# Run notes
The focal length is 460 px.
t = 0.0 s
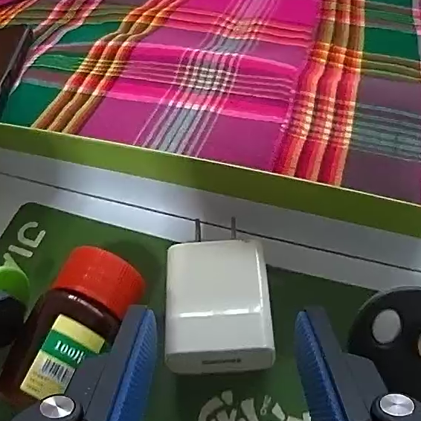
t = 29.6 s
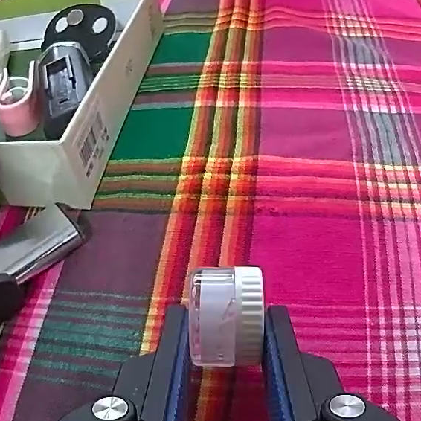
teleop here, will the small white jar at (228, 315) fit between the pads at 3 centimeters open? yes
